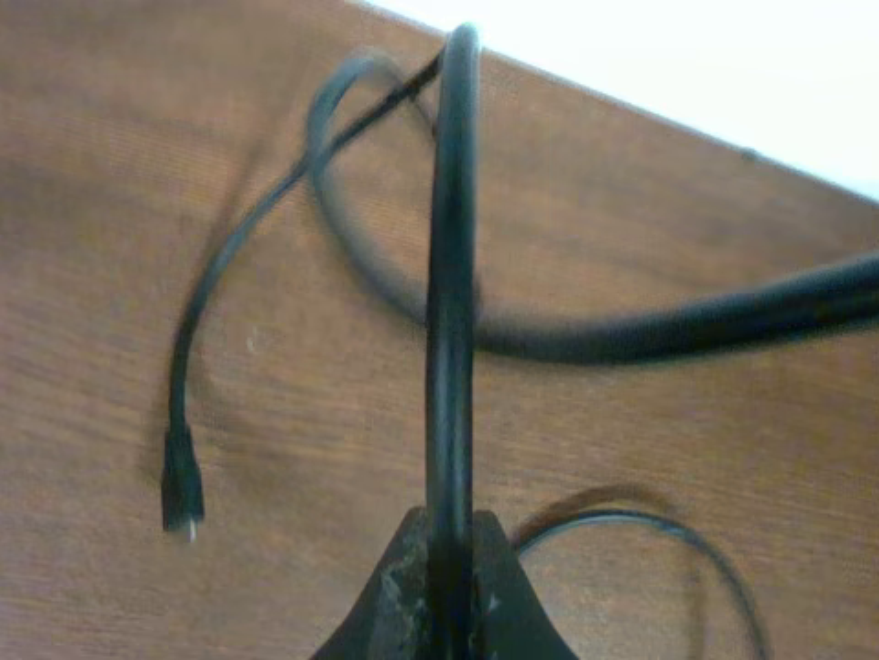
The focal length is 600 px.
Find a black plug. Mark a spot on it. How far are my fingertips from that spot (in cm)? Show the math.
Where the fingertips would meet: pixel (456, 542), depth ≈ 9.5 cm
Black plug: pixel (182, 495), depth ≈ 23.3 cm
Forward = object depth - fingertip depth = 23.3 - 9.5 = 13.8 cm
Right of the fingertips ≈ -10.9 cm
Down from the fingertips ≈ 3.1 cm
Distance = sqrt(forward^2 + right^2 + down^2) = sqrt(13.8^2 + (-10.9)^2 + 3.1^2) = 17.9 cm
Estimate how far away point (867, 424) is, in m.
0.366
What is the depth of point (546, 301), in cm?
31.3
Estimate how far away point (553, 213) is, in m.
0.331
